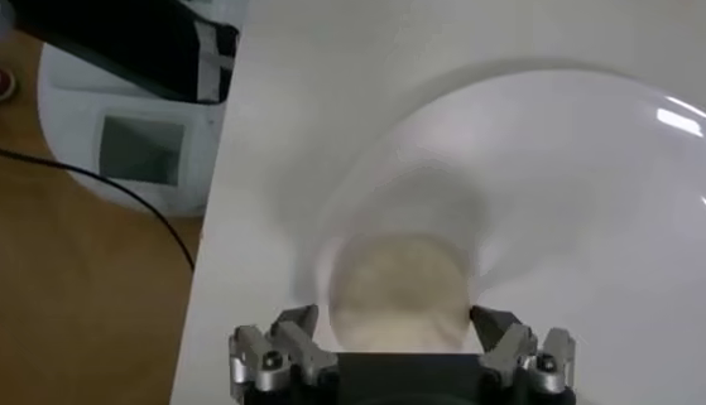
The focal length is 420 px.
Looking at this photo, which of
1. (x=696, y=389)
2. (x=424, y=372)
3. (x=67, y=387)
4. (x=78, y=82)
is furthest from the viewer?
(x=67, y=387)

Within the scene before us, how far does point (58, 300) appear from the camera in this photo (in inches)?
42.92

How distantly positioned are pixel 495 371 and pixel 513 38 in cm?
22.6

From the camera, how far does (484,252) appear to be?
25.4 cm

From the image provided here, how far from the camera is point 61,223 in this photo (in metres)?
1.122

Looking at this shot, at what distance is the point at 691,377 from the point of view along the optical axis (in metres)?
0.229

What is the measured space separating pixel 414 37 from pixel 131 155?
0.745 m

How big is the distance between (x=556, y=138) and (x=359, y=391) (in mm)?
197

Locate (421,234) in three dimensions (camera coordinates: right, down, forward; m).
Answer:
(0.042, 0.020, 0.256)

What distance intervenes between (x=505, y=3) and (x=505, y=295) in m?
0.198

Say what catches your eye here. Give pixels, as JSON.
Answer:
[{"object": "grey square window", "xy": [138, 150]}]

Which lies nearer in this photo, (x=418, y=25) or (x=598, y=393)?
(x=598, y=393)

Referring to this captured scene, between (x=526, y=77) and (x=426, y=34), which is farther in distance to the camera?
(x=426, y=34)

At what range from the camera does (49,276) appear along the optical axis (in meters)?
1.103

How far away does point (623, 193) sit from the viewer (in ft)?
0.817

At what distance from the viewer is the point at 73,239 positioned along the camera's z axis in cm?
111.2

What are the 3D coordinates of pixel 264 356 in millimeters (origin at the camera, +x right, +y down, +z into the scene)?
(-31, 55, 149)

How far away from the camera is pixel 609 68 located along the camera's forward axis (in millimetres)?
271
